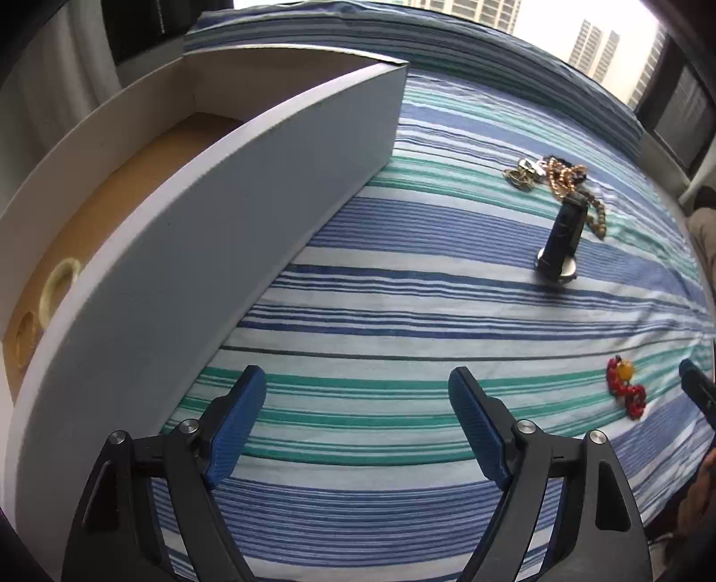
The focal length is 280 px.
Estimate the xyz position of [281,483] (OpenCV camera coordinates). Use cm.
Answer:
(-3.8, 9.6, 11.4)

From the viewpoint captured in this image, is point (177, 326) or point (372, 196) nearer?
point (177, 326)

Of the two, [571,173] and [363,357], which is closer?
[363,357]

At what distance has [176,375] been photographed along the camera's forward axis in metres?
0.118

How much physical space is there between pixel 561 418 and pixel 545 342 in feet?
0.182

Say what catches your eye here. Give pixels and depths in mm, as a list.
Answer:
- white box (233,214): 106 mm
- dark watch (562,237): 153 mm

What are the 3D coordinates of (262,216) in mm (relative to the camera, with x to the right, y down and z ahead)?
(-45, -39, 126)

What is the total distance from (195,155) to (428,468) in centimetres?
32.5

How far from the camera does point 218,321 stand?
0.134 metres

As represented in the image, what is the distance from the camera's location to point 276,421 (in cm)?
13.0

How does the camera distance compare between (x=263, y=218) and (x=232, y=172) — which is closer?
(x=232, y=172)

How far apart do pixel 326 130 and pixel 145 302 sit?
11.8 centimetres

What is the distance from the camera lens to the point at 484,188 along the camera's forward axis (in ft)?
0.732

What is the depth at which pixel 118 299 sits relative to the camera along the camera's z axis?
68 mm

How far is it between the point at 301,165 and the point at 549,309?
19.3 centimetres

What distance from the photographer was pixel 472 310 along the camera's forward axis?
0.166 metres

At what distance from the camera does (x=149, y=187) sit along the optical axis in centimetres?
20.1

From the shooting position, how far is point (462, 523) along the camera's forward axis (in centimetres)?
10.5
